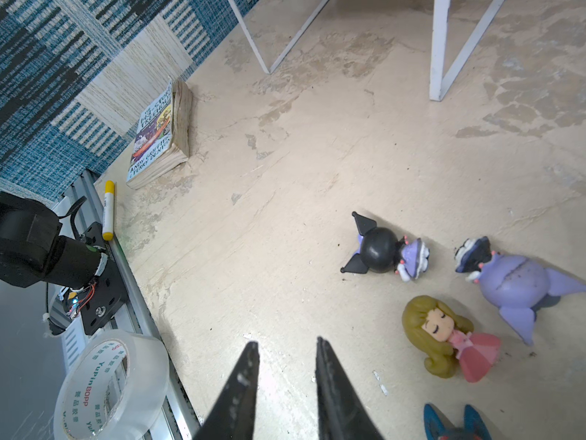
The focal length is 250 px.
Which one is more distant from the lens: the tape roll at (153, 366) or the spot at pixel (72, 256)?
The spot at pixel (72, 256)

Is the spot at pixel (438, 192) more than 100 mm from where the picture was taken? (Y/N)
Y

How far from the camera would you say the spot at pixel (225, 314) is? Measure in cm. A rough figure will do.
Approx. 27 cm

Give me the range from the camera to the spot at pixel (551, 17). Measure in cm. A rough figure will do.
Approx. 27 cm

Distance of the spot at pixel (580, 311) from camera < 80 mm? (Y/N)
N

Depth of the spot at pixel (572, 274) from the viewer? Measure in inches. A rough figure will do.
Approx. 7 in

